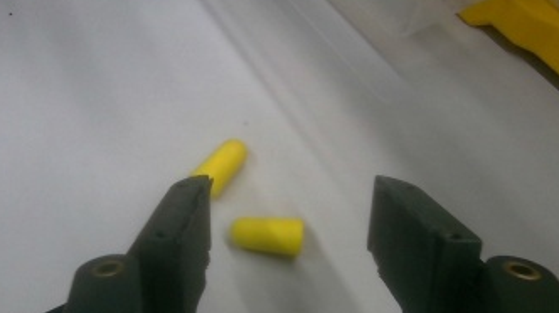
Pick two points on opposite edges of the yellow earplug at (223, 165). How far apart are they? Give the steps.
Real span ≈ 1.1 cm
Opposite edges: (212, 153), (233, 176)
Apparent span = √((233 - 212)² + (176 - 153)²) = 31 px
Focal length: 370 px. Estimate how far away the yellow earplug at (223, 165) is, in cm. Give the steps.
Distance = focal length · real span / apparent span = 370 · 1.1 / 31 = 13.1 cm
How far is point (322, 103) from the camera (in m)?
0.159
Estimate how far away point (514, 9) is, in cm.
16.4
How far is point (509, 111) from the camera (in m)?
0.163
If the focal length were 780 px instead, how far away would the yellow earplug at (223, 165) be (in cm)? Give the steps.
Distance = focal length · real span / apparent span = 780 · 1.1 / 31 = 27.7 cm
